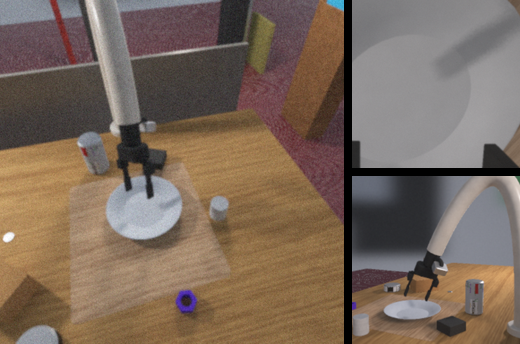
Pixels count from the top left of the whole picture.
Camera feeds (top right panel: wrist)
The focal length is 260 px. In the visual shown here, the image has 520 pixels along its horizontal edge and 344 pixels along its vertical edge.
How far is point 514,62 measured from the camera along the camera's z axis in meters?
0.21

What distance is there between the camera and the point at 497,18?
0.19 m

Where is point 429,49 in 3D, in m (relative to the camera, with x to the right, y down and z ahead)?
(-0.005, -0.025, 0.192)

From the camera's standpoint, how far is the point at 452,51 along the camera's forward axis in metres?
0.20

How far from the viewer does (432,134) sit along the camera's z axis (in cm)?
23.2

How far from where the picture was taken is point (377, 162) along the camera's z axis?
0.22 m

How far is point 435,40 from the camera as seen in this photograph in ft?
0.63

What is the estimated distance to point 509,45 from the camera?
0.20m

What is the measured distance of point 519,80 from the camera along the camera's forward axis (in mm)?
221

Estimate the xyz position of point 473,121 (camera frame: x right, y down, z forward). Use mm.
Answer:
(33, 33, 239)

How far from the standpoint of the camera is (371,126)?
20.0 cm
